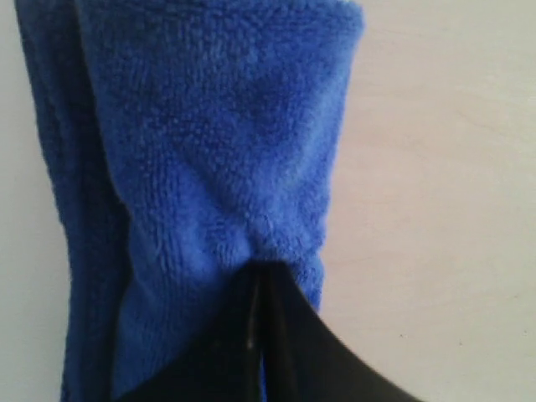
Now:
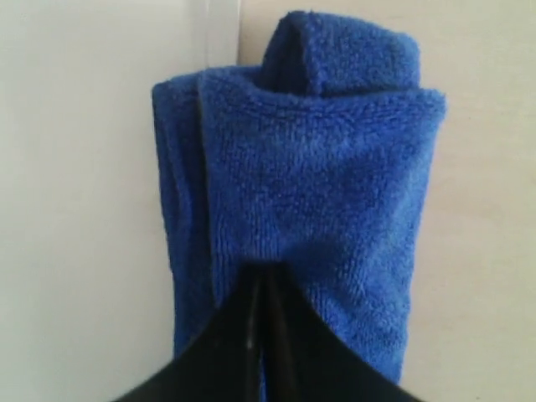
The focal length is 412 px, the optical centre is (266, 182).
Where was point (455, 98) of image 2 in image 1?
[378, 19]
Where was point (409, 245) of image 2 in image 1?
[320, 179]
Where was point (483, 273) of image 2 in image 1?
[400, 209]
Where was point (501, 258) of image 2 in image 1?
[418, 194]
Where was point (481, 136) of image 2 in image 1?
[403, 63]
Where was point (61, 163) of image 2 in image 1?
out of view
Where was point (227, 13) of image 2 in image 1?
out of view
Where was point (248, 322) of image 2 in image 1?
on the gripper
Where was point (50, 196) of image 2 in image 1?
out of view
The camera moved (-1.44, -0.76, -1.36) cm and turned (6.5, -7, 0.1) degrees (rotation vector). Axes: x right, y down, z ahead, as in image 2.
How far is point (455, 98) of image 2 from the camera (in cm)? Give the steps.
Match in image 1: (378, 19)
Lens distortion: small
Corrected for the turn = (378, 19) rotated by (-6.5, 7, -0.1) degrees = (429, 65)
Parallax in y = 65 - 98 = -33 px
Pixels from centre = 65 - 182 = -117 px
Depth = (focal length * move down - pixels from centre * move ahead) / parallax = (412 * (-0.76) - (-117) * (-1.36)) / (-33) = (-313.12 - 159.12) / (-33) = -472.24 / (-33) = 14.3 cm
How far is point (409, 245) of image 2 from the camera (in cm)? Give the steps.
Match in image 1: (320, 179)
Lens distortion: small
Corrected for the turn = (320, 179) rotated by (-6.5, 7, -0.1) degrees = (373, 226)
Parallax in x = 373 - 409 = -36 px
Pixels from centre = 373 - 266 = 107 px
Depth = (focal length * move right - pixels from centre * move ahead) / parallax = (412 * (-1.44) - 107 * (-1.36)) / (-36) = (-593.28 - (-145.52)) / (-36) = -447.76 / (-36) = 12.4 cm
